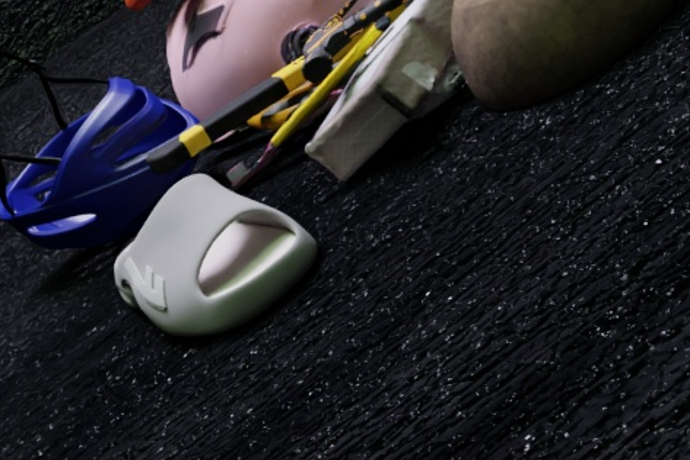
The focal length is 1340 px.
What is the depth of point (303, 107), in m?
1.083
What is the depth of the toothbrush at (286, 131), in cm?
116.4
